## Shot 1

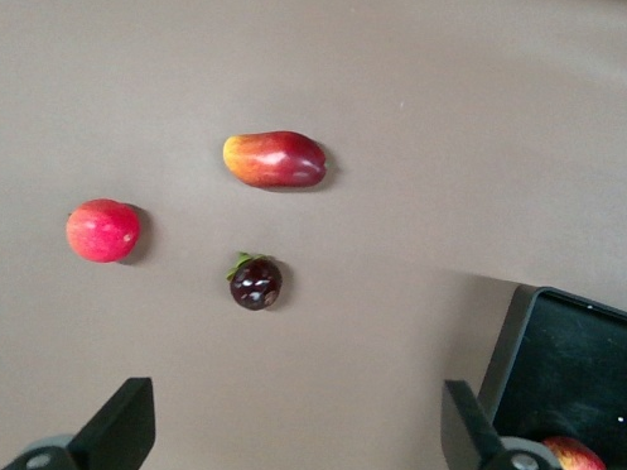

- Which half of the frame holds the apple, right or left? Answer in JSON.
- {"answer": "right"}
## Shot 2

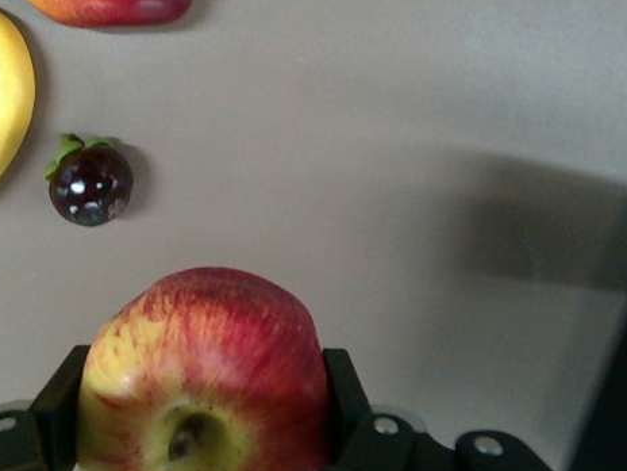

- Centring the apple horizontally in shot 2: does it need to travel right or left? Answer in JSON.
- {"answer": "right"}
